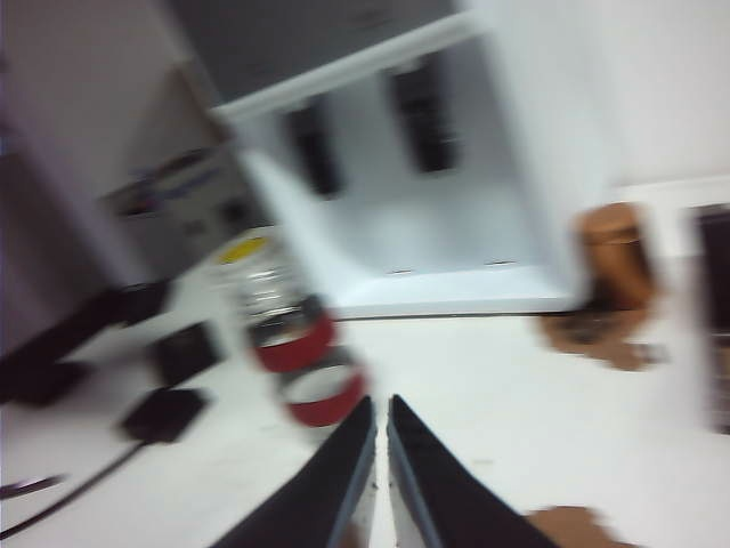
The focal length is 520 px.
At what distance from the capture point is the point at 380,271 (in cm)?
50.5

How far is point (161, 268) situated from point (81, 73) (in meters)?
0.777

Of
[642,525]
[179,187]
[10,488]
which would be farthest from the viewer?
[179,187]

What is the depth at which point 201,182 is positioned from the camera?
6.076ft

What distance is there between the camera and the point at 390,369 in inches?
16.00

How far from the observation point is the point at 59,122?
190.9 centimetres

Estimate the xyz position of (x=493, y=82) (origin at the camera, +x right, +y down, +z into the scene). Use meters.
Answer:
(0.078, -0.121, 0.332)

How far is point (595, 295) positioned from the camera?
14.82 inches

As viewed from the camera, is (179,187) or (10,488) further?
(179,187)

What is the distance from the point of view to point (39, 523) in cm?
41.4

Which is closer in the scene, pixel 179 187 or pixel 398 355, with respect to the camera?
pixel 398 355

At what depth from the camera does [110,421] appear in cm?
51.6

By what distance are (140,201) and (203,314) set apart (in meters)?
1.503

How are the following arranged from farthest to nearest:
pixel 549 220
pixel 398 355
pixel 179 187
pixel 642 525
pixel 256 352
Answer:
1. pixel 179 187
2. pixel 398 355
3. pixel 549 220
4. pixel 256 352
5. pixel 642 525

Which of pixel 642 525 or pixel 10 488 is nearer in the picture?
pixel 642 525

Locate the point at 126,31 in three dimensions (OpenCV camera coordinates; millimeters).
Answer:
(-947, -931, 2010)

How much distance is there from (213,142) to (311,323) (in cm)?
215.4

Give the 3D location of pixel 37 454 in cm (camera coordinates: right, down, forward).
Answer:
(-33.2, 18.1, 51.6)

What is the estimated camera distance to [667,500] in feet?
0.784

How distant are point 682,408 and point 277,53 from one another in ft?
1.072

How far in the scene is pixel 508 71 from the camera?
0.315 meters

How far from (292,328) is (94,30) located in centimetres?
211.8

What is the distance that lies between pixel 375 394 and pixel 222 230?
5.365 feet
